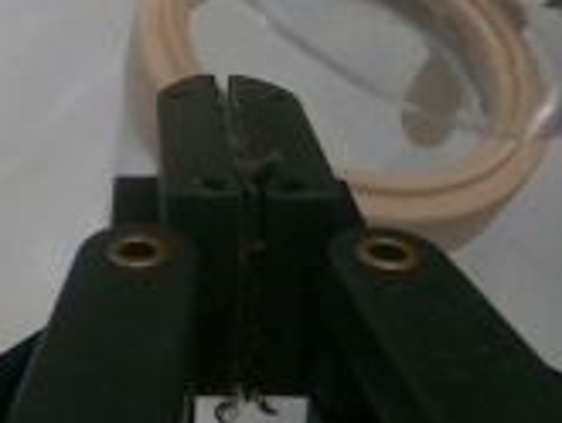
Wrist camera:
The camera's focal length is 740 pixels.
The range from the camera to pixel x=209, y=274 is 8.7 cm.
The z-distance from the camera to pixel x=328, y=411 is 8.3 cm.
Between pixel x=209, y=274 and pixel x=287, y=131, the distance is 2.6 cm.
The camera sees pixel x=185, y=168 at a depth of 9.0 cm.
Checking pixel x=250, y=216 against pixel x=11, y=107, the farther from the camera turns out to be pixel x=11, y=107.
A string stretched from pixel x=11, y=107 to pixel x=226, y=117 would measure 14.2 cm.
